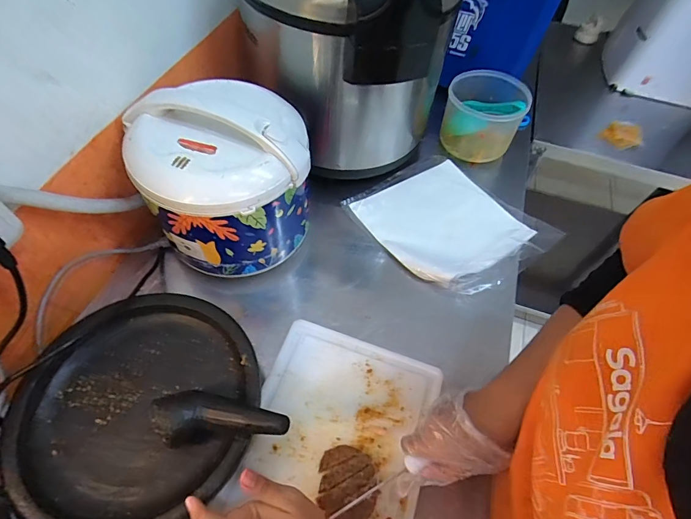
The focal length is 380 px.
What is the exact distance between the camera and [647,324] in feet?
0.836

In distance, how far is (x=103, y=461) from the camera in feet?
1.496

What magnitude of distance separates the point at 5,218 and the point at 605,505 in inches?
22.77

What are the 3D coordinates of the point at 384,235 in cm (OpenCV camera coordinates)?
(7.4, -4.4, 70.4)

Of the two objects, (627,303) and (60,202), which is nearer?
(627,303)

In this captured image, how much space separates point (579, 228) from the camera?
1.524m

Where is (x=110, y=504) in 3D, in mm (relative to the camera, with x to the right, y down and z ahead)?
(-268, 279, 430)

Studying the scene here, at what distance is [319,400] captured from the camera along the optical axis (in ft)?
1.764

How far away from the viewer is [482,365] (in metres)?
0.574

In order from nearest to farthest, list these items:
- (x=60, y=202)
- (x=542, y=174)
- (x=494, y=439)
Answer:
(x=494, y=439) < (x=60, y=202) < (x=542, y=174)

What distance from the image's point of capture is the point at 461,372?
22.55 inches

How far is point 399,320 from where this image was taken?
631mm

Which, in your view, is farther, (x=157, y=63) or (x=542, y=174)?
(x=542, y=174)

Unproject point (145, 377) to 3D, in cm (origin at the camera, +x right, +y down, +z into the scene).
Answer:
(-27.2, 16.0, 51.4)

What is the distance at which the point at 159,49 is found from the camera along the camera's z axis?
0.585 meters

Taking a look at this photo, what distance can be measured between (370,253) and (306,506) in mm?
414

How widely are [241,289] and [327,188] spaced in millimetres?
260

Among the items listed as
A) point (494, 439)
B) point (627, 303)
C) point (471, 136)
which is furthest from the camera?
point (471, 136)

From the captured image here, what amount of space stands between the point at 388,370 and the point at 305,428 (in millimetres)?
144

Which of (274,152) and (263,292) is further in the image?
(263,292)

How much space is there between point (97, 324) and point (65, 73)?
0.328 m

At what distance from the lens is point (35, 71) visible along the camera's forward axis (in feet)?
1.408

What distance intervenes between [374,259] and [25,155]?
1.660ft
